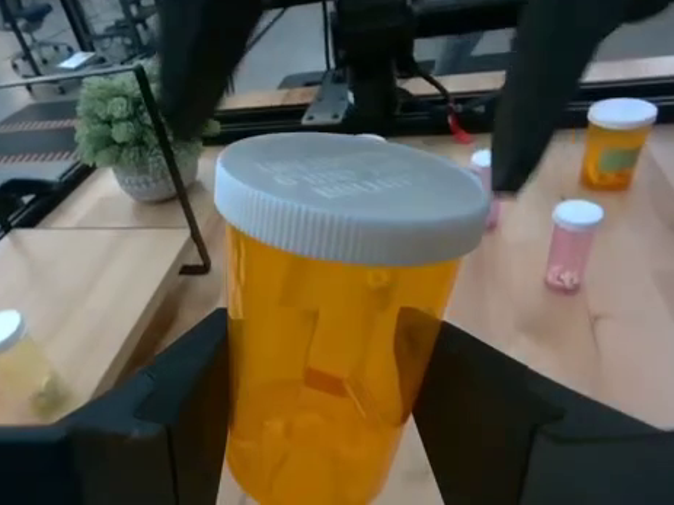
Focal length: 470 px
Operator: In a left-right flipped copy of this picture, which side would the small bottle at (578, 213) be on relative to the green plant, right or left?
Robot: Left.
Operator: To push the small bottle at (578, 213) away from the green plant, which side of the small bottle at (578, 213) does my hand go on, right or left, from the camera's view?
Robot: Left.
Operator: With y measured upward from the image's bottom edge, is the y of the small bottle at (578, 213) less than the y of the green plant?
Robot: Yes.
